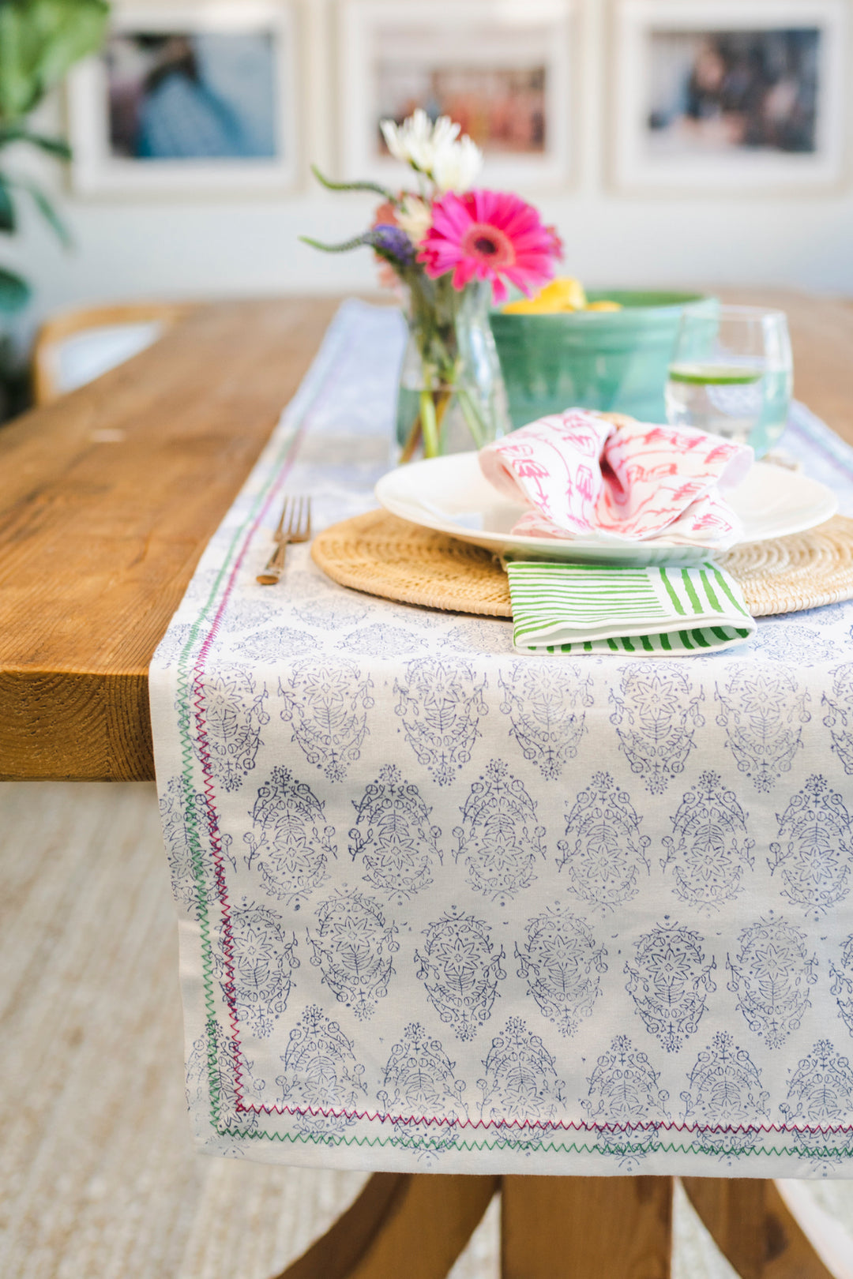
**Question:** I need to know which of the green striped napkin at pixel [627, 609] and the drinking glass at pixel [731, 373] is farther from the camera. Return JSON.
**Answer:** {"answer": "drinking glass"}

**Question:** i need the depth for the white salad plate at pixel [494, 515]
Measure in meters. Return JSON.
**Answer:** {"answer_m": 1.106}

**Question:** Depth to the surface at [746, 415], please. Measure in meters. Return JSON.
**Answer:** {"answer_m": 1.223}

